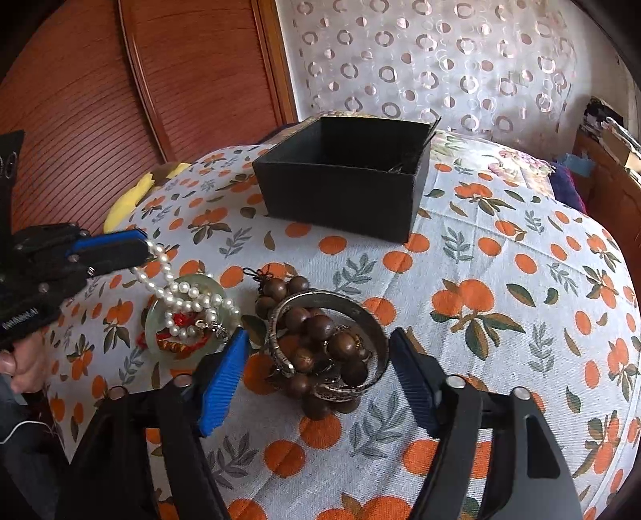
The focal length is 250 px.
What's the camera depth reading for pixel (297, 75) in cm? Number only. 172.1
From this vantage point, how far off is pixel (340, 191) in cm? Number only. 16.3
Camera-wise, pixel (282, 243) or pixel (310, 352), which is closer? pixel (310, 352)
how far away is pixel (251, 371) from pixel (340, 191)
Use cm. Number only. 12.8
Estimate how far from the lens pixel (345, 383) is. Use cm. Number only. 10.4
